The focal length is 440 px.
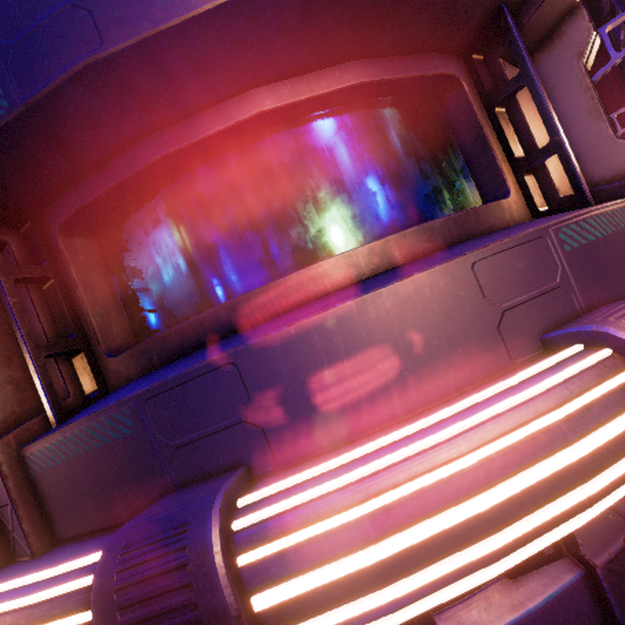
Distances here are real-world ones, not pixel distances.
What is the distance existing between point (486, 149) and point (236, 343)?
97.1 inches

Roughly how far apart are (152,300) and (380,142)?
200cm

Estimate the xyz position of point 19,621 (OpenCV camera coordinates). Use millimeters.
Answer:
(-1244, 1322, 1833)

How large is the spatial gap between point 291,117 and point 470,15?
1473mm

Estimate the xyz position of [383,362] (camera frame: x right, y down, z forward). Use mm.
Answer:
(359, 259, 2186)

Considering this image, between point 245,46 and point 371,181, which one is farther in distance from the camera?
point 371,181

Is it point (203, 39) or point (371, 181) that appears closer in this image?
point (203, 39)

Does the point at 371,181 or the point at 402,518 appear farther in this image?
the point at 371,181

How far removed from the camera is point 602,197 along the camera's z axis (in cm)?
325

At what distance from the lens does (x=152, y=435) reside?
2.36 meters

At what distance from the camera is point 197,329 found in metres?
2.88

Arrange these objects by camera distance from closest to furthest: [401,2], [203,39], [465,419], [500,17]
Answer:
1. [465,419]
2. [203,39]
3. [401,2]
4. [500,17]

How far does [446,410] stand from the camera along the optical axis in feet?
6.12

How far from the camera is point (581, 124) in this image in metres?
3.67

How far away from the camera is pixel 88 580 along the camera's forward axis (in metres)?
1.77

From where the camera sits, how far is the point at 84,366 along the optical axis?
10.4 feet

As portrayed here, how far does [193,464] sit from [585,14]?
4.37 metres

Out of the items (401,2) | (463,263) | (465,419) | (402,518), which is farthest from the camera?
(401,2)

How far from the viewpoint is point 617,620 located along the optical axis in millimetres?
2395

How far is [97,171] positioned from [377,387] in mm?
2380

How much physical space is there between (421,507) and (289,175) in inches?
90.3

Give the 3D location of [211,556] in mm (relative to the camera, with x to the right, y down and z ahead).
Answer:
(-363, 883, 1538)

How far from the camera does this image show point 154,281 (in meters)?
3.25
